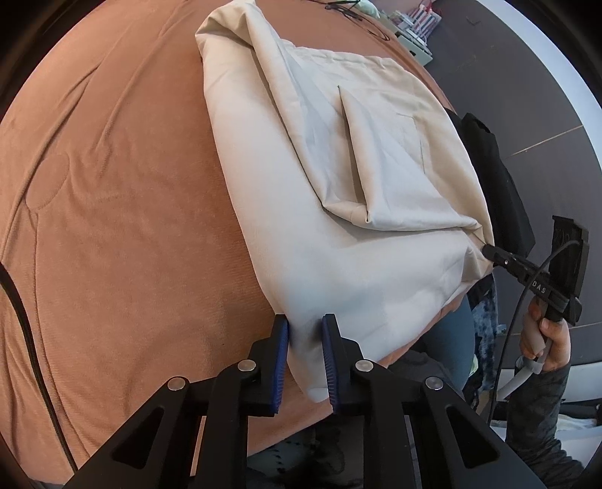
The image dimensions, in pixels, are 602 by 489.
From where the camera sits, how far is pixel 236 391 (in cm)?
6.3

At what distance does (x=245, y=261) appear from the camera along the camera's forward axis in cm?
15.1

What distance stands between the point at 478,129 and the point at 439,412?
1.905 ft

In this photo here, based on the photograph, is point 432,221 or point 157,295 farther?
point 432,221

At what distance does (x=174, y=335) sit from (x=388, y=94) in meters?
0.337

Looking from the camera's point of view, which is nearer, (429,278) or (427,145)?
(429,278)

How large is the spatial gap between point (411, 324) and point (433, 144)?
228 mm

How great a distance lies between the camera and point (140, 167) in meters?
0.125

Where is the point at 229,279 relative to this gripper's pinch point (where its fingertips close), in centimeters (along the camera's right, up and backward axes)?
(-4.6, 2.3, -1.3)

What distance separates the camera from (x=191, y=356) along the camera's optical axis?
0.122 m

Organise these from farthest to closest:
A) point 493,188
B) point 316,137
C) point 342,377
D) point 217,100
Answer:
point 493,188 > point 316,137 > point 217,100 > point 342,377

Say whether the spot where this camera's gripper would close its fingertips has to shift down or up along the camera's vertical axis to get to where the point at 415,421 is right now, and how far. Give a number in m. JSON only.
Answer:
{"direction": "down", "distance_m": 0.021}

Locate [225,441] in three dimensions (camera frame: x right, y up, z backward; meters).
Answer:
(-0.020, -0.047, -0.044)

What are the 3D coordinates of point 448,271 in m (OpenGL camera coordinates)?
(0.138, -0.010, -0.186)

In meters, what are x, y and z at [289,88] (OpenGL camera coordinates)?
(-0.009, 0.129, -0.138)

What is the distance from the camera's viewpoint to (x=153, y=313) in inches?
4.59

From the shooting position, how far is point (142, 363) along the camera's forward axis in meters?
0.106

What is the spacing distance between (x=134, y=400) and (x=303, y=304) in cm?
12.5

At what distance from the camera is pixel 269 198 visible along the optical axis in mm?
126

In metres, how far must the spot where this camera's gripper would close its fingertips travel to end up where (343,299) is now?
0.028

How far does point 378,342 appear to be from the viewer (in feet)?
0.471

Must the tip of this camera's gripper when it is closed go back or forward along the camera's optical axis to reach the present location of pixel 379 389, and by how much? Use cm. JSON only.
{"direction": "back", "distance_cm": 6.7}

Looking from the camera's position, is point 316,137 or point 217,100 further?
point 316,137

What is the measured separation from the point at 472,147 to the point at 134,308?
63.2cm

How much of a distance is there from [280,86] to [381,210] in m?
0.120

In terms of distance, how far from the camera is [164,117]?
5.39 inches

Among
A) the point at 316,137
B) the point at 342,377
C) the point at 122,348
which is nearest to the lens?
the point at 342,377
